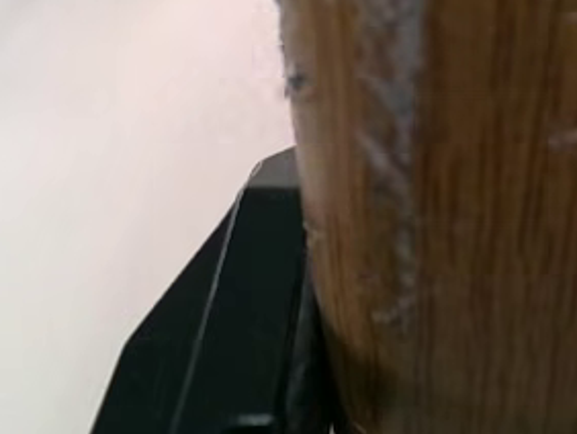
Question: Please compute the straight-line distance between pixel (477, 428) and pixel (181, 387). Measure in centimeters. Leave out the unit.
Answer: 2.4

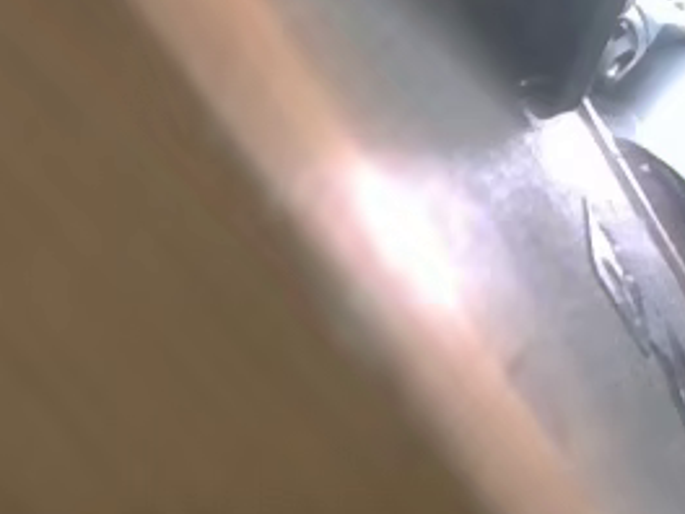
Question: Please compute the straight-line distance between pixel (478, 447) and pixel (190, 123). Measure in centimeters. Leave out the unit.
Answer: 2.1

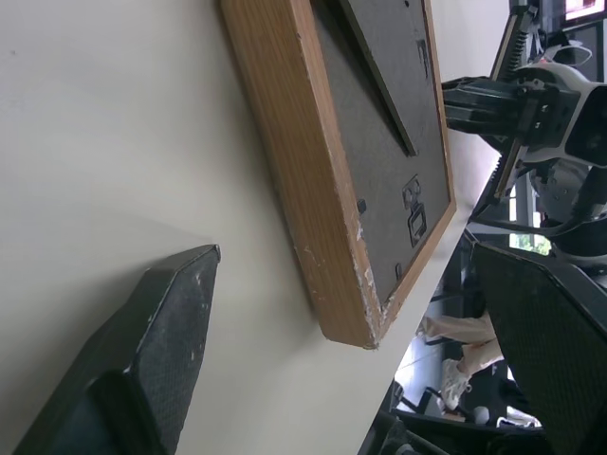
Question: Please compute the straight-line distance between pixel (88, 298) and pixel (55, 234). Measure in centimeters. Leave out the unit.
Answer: 1.5

